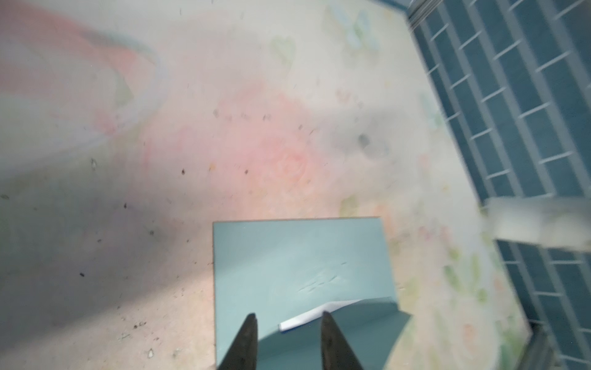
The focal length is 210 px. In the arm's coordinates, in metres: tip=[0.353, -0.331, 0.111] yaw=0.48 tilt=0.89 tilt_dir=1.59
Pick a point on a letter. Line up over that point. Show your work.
Letter: pixel (300, 318)
Going straight down, the gripper lands at: (229, 299)
Error right in the image ~ 0.070 m
Error up in the image ~ -0.019 m
Image right, in the arm's axes = (cos(yaw), sin(yaw)) = (cos(0.48), sin(0.48)) = (0.887, 0.462)
Image up, in the arm's axes = (-sin(yaw), cos(yaw)) = (-0.462, 0.887)
Move = error right * image right + error up * image up = 0.070 * (0.887, 0.462) + (-0.019) * (-0.462, 0.887) = (0.071, 0.015) m
Goal = tip + move = (0.353, -0.331) + (0.071, 0.015) = (0.424, -0.316) m
Distance to move = sqrt(0.071**2 + 0.015**2) = 0.073 m
Lined up already (within 0.02 m)? 0.073 >= 0.02, so no
